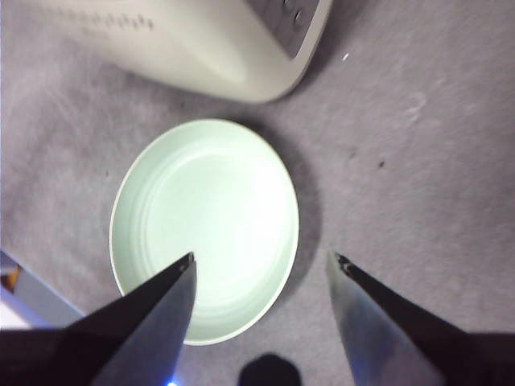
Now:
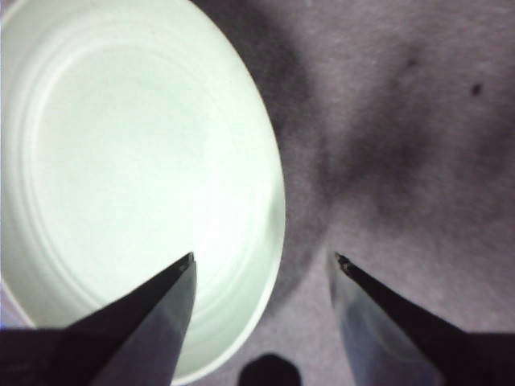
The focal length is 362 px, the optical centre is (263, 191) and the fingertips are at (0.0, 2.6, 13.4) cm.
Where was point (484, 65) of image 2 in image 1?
[383, 154]
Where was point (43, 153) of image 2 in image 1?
[154, 215]
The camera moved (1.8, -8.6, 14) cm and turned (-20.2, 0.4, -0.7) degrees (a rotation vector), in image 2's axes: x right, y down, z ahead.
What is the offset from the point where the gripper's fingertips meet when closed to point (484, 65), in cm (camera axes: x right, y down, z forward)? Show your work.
Match in image 1: (383, 154)
Lens distortion: small
With the camera's turn undone = (383, 154) rotated by (20.2, -0.4, 0.7) degrees = (394, 16)
Parallax in x = 394 - 484 = -90 px
Pixels from centre = 394 - 263 = 131 px
Depth = (focal length * move right - pixels from centre * move ahead) / parallax = (362 * 1.8 - 131 * 14) / (-90) = (651.6 - 1834) / (-90) = -1182.4 / (-90) = 13.1 cm
Right of the camera = (x - centre x) * depth / focal length = (484 - 263) * 13.1 / 362 = 8.0 cm
Down from the camera = (y - centre y) * depth / focal length = (65 - 191) * 13.1 / 362 = -4.6 cm
Offset = (right, down, depth) - fingertips = (8.0, -4.6, 13.1) - (0.0, 2.6, 13.4) = (8.0, -7.2, -0.3) cm
Between the fingers? no
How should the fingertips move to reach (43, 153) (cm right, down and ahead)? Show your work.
Match in image 1: (154, 215)
Lens distortion: small
With the camera's turn undone = (154, 215) rotated by (20.2, -0.4, 0.7) degrees = (147, 83)
Parallax in x = 147 - 43 = 104 px
Pixels from centre = 147 - 263 = -116 px
Depth = (focal length * move right - pixels from centre * move ahead) / parallax = (362 * 1.8 - (-116) * 14) / 104 = (651.6 - (-1624)) / 104 = 2275.6 / 104 = 21.9 cm
Right of the camera = (x - centre x) * depth / focal length = (43 - 263) * 21.9 / 362 = -13.3 cm
Down from the camera = (y - centre y) * depth / focal length = (153 - 191) * 21.9 / 362 = -2.3 cm
Offset = (right, down, depth) - fingertips = (-13.3, -2.3, 21.9) - (0.0, 2.6, 13.4) = (-13.3, -4.9, 8.5) cm
Between the fingers? no
